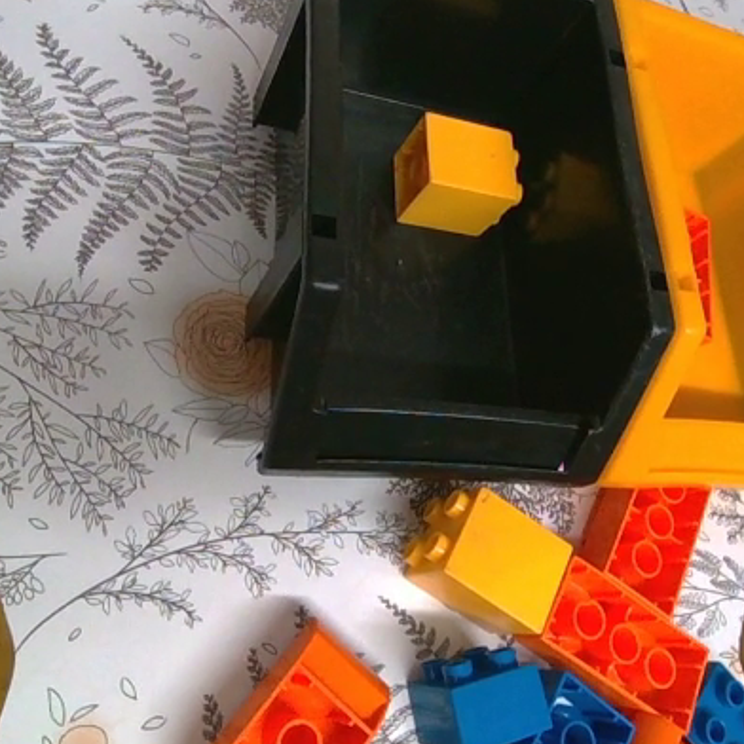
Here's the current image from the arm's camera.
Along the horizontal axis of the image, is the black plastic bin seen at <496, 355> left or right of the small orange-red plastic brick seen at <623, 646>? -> Left
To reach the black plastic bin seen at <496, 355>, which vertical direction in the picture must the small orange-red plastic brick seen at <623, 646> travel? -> Up
